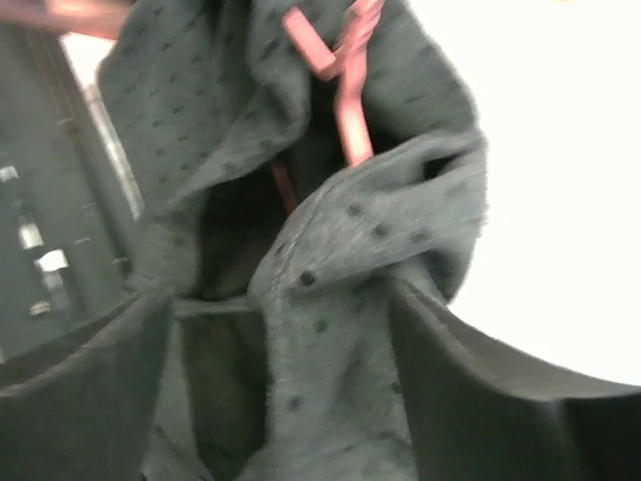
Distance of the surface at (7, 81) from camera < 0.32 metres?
No.
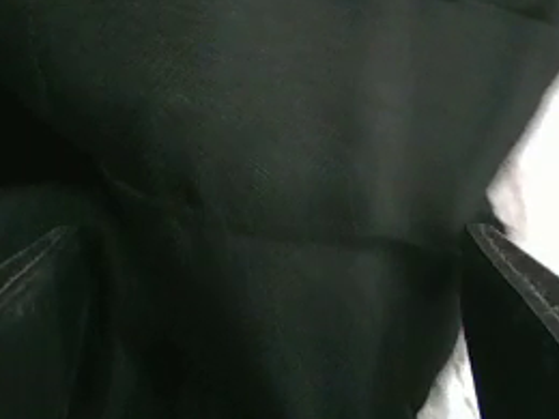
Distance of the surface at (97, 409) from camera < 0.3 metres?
Yes.
